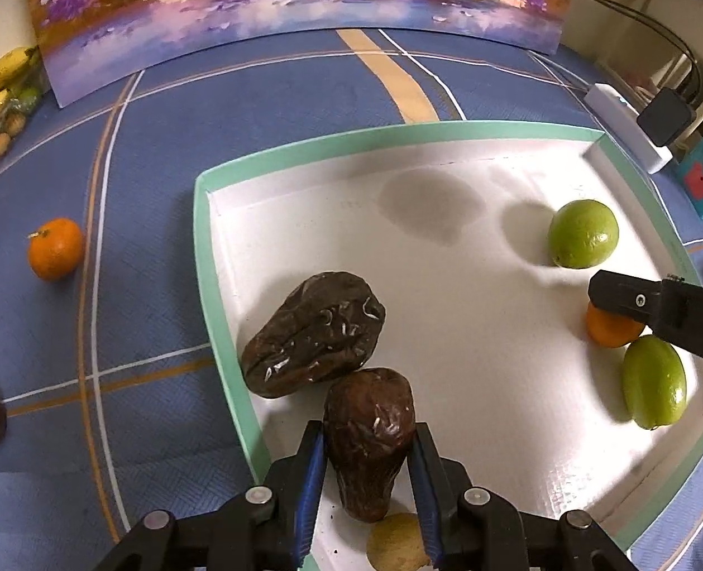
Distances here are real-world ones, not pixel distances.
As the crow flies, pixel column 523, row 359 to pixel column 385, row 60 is 25 cm.
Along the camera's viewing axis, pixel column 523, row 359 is 14 cm out.
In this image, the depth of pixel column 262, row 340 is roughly 11 cm.
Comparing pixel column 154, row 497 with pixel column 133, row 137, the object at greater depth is pixel column 133, row 137.
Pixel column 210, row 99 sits 21 cm from the camera.
